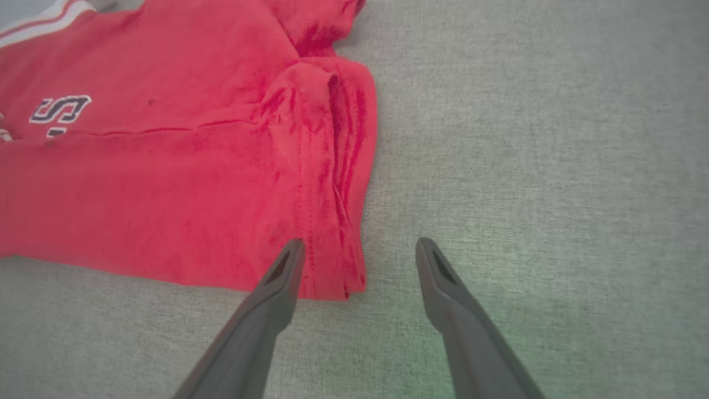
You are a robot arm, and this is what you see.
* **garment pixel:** x=166, y=166
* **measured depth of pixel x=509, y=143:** 0.138 m
